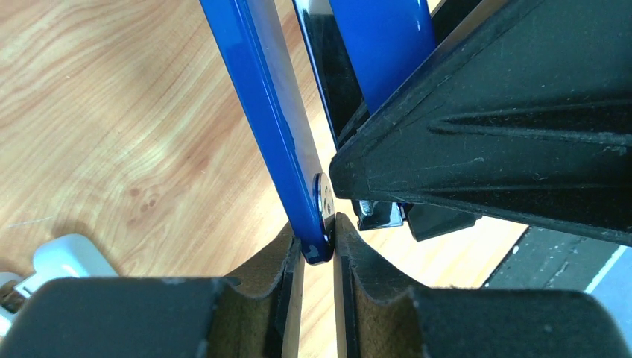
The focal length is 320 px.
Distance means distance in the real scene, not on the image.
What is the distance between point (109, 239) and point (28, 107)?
8.1 cm

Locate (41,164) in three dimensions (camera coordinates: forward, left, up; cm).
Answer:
(17.2, 15.2, 1.0)

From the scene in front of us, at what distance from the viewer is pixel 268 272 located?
8.1cm

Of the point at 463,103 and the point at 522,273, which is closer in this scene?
the point at 463,103

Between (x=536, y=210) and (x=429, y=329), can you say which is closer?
(x=429, y=329)

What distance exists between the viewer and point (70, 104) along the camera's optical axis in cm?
17.0

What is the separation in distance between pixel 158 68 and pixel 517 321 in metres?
0.20

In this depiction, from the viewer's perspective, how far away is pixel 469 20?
6.6 cm

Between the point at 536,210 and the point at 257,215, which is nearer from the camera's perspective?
the point at 536,210

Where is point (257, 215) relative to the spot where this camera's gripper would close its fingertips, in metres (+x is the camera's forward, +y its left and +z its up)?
(0.067, 0.042, -0.005)

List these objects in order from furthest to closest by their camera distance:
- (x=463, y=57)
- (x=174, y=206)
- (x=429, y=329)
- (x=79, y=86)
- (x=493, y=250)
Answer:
1. (x=493, y=250)
2. (x=174, y=206)
3. (x=79, y=86)
4. (x=463, y=57)
5. (x=429, y=329)

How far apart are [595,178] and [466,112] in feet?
0.11

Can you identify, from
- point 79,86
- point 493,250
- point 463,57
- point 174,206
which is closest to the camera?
point 463,57

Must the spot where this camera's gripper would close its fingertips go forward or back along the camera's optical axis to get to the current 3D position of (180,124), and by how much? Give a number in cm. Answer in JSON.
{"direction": "forward", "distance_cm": 3.9}

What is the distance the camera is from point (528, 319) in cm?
3.1

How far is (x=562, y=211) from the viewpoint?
74mm

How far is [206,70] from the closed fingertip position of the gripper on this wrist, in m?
0.11

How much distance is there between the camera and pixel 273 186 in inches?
8.44

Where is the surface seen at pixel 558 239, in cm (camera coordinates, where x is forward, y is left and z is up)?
(30.9, -23.0, -5.5)

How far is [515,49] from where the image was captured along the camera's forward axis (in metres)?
0.06

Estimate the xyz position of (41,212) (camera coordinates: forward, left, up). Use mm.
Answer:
(178, 156, -17)

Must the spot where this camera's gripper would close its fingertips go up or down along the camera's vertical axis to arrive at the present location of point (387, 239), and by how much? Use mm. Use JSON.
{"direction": "down", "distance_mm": 27}

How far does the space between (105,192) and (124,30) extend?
0.09 metres

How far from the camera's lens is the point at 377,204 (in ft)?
0.38

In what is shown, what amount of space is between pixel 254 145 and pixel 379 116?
137mm

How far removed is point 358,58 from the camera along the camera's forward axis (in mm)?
83

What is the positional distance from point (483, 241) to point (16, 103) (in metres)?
0.34
